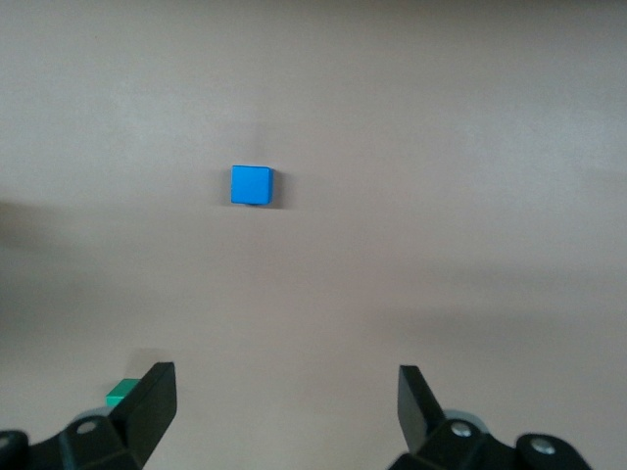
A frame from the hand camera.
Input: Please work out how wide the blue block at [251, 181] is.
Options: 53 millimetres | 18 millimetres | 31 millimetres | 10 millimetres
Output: 53 millimetres
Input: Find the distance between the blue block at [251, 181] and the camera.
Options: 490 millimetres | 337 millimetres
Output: 490 millimetres
